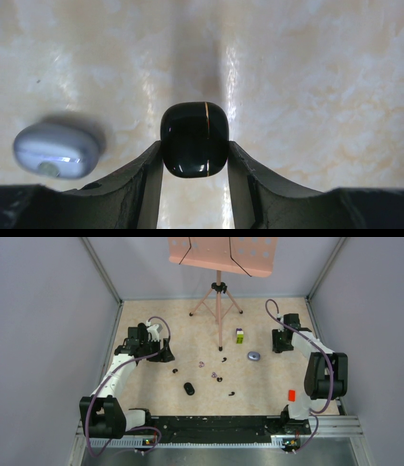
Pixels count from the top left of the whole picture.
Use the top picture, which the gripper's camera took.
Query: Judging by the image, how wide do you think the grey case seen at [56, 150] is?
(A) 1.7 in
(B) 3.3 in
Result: (A) 1.7 in
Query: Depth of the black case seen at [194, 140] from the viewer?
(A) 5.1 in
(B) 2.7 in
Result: (A) 5.1 in
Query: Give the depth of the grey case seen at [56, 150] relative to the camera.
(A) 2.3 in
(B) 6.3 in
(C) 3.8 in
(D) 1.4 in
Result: (B) 6.3 in
